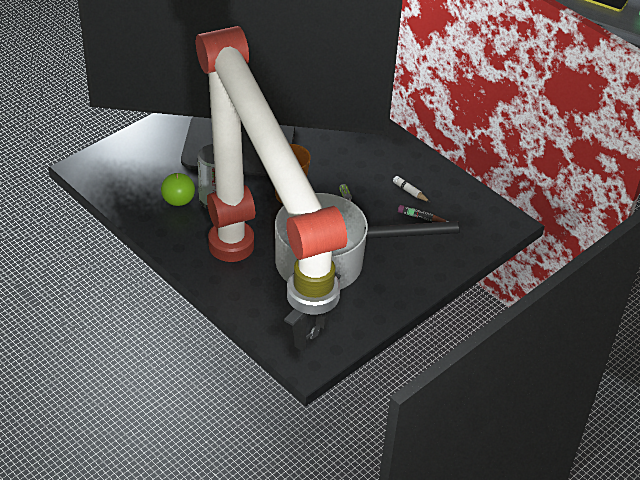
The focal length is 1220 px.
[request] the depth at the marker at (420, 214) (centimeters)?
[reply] 239
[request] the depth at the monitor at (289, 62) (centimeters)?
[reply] 236
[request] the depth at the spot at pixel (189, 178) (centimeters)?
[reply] 238
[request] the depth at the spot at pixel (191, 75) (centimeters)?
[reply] 240
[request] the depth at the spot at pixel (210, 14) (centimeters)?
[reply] 230
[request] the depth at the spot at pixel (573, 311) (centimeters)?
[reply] 216
